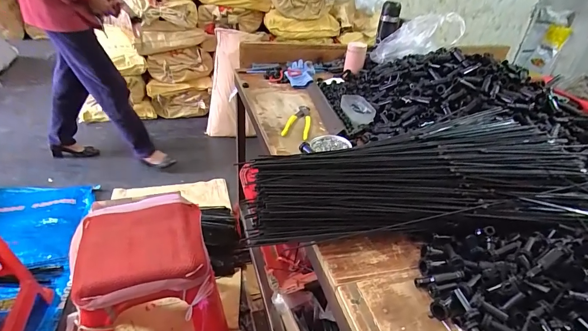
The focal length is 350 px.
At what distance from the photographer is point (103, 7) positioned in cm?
142.9

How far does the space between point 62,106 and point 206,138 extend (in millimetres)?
733

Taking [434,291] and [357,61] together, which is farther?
[357,61]

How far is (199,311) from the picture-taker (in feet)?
2.899

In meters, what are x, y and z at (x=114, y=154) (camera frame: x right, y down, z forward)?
(-0.963, -0.058, 1.856)

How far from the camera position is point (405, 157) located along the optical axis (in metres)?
0.564

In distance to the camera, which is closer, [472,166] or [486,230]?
[486,230]

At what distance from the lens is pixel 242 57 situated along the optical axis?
109.4cm

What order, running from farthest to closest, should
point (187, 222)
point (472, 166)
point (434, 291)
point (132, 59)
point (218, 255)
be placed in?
1. point (132, 59)
2. point (218, 255)
3. point (187, 222)
4. point (472, 166)
5. point (434, 291)

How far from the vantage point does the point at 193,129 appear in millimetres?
2309

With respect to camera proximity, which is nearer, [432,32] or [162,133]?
[432,32]

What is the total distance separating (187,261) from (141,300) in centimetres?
13.6

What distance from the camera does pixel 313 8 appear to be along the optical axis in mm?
2001

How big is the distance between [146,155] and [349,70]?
3.837 feet

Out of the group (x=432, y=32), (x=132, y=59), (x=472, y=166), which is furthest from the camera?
(x=132, y=59)

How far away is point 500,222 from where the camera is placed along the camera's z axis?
516 mm

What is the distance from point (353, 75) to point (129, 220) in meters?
0.780

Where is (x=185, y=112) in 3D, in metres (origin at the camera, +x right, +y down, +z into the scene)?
(-0.714, -0.349, 2.289)

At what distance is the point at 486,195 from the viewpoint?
0.535 meters

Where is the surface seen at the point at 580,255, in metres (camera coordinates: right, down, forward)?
(0.371, 0.117, 0.448)

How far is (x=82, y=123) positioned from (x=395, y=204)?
2179mm

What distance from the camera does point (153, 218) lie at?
0.900 meters

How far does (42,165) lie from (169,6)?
42.17 inches
